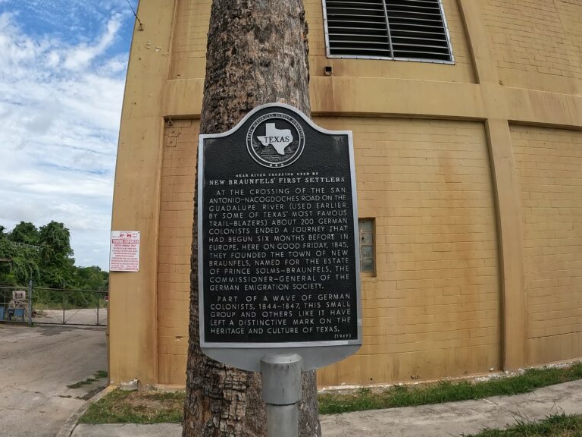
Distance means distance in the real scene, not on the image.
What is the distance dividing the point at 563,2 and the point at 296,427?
388 inches

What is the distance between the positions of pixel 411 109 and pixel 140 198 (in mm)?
4399

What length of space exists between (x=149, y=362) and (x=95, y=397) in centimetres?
86

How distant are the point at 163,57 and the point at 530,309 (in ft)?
23.2

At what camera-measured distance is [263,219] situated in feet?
8.71

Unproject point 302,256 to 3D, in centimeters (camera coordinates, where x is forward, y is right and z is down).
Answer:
(262, 6, 21)

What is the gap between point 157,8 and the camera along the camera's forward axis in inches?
307

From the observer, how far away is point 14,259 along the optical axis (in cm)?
2658

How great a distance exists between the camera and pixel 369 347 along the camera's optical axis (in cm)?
698

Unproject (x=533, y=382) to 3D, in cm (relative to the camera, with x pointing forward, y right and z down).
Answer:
(653, 325, 220)

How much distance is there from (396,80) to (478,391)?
183 inches

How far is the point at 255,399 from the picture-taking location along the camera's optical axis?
3.01 metres

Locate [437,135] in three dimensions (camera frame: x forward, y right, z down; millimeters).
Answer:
(7649, 2322, -1320)

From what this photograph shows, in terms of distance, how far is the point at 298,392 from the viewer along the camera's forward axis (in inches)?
93.5

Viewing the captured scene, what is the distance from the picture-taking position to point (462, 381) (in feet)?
22.8

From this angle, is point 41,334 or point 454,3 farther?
point 41,334

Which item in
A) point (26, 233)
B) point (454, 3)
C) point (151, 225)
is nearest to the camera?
point (151, 225)

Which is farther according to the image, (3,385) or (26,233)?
(26,233)

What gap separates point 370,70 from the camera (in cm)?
774

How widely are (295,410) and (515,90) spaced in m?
7.33

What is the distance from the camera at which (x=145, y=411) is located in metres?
5.83

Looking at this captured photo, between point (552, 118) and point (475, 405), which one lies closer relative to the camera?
point (475, 405)

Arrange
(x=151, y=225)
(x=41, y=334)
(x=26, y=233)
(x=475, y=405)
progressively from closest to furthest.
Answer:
(x=475, y=405) → (x=151, y=225) → (x=41, y=334) → (x=26, y=233)
